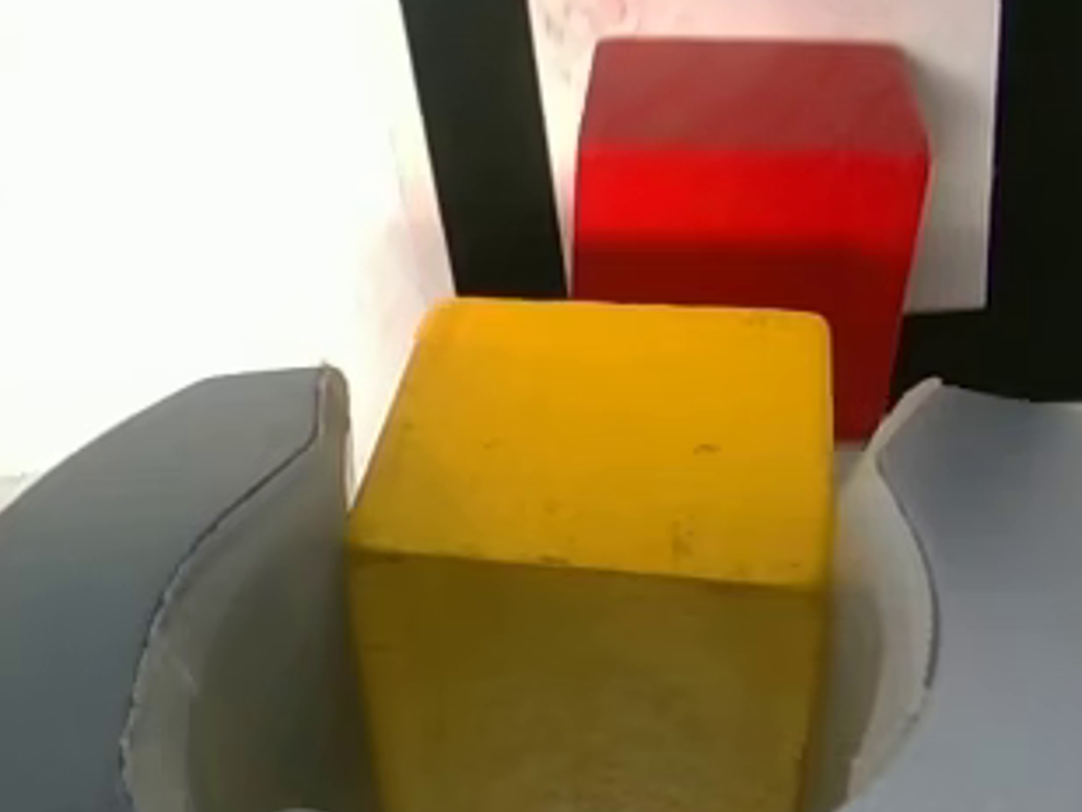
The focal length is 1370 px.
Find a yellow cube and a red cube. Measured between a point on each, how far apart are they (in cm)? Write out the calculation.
Yellow cube: at (593, 505), depth ≈ 11.3 cm
Red cube: at (751, 173), depth ≈ 15.8 cm
Gap across the image ≈ 4.7 cm
Depth gap = 15.8 - 11.3 = 4.5 cm
Total distance = √(gap across the image² + depth gap²) = √(4.7² + 4.5²) = 6.5 cm
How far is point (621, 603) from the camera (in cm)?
10.8
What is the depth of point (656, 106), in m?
0.17
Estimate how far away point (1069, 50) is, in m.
0.18
